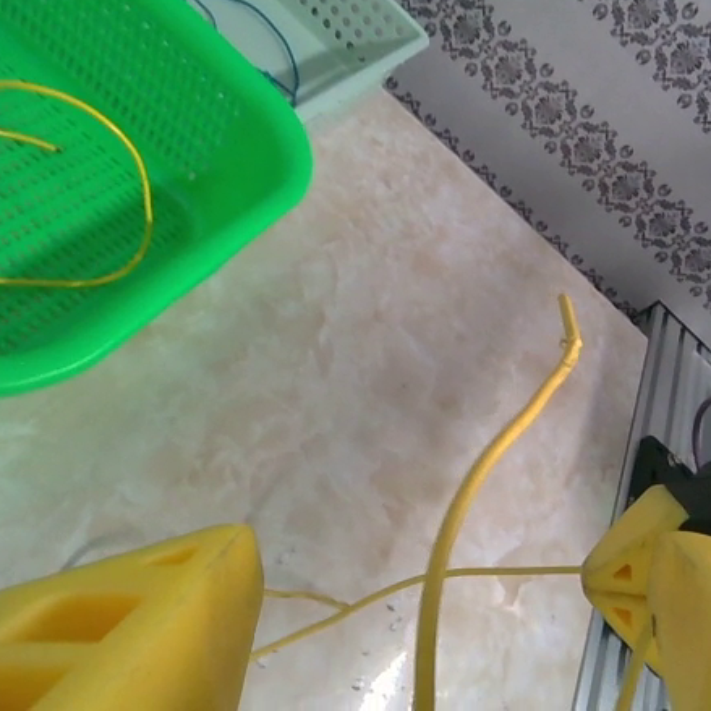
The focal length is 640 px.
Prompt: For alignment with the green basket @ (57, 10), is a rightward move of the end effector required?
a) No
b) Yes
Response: a)

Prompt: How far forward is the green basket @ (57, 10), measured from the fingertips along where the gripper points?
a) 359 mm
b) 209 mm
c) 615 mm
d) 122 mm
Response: a)

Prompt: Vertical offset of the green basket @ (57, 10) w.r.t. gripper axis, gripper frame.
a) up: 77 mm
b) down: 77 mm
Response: a)

